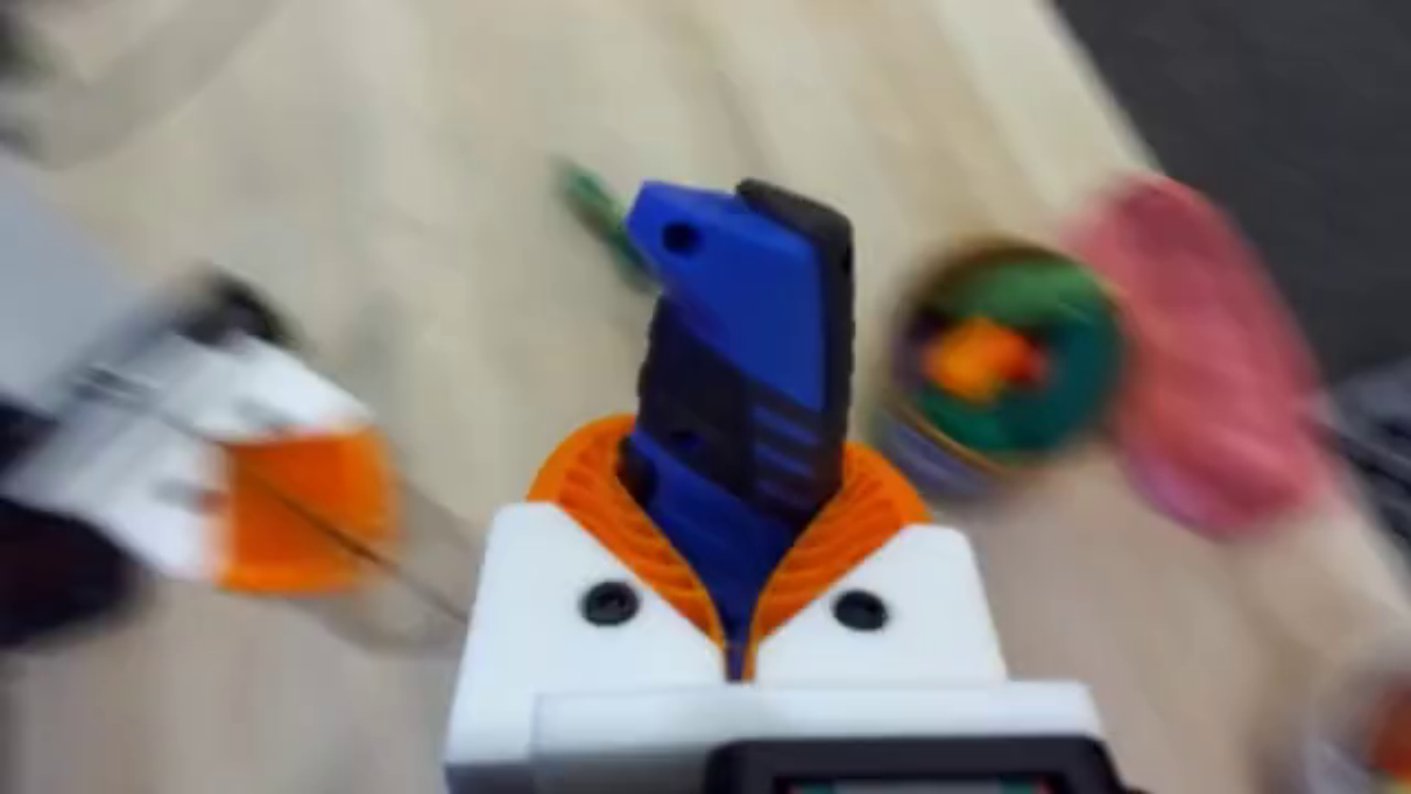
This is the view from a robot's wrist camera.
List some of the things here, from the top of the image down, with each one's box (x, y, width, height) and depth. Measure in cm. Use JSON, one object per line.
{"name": "small green object", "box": [556, 159, 99, 130], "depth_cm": 54.2}
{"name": "pink object", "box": [1071, 179, 256, 359], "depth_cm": 46.5}
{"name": "round container", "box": [873, 236, 240, 260], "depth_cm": 43.4}
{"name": "small green object", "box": [930, 256, 177, 73], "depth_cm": 44.5}
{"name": "small green object", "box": [994, 311, 128, 141], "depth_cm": 44.1}
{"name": "orange plastic piece", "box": [924, 318, 112, 86], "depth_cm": 43.6}
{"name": "small green object", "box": [917, 386, 97, 71], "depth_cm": 44.1}
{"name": "orange plastic piece", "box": [218, 428, 179, 165], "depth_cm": 29.3}

